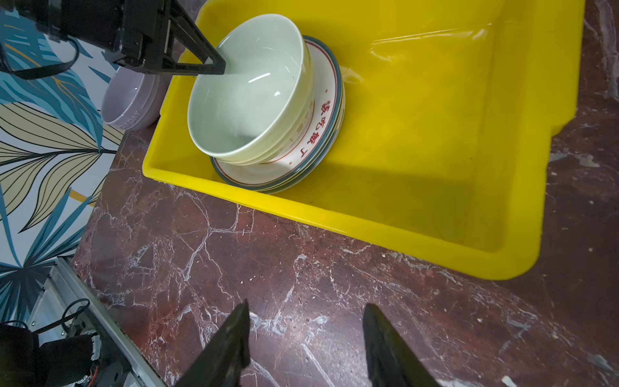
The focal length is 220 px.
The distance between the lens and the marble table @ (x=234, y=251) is 30.3 centimetres.
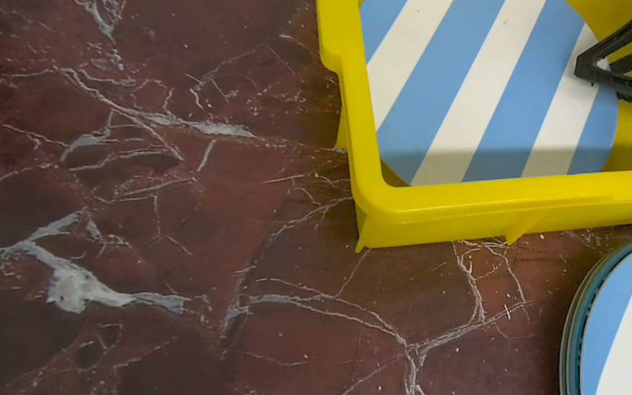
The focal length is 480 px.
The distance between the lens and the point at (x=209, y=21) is 35.6 centimetres.
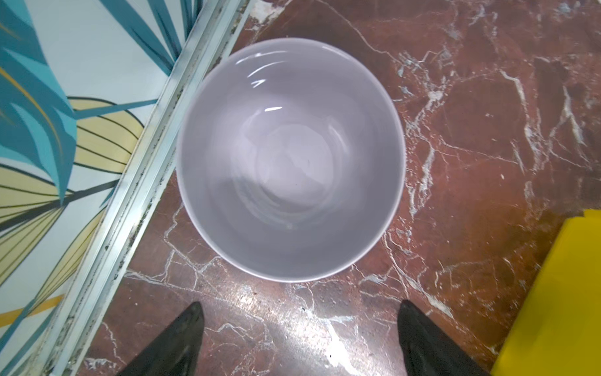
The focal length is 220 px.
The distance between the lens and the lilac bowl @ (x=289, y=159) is 21.4 centimetres.
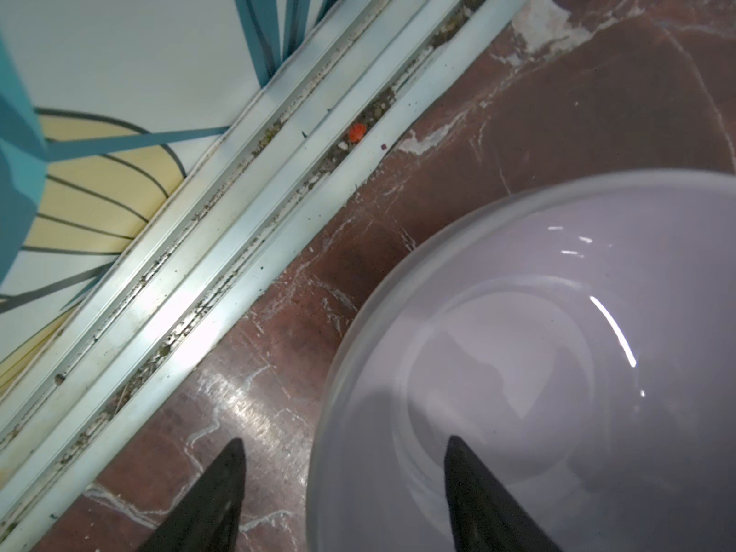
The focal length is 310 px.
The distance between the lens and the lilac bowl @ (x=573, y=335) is 12.7 centimetres.
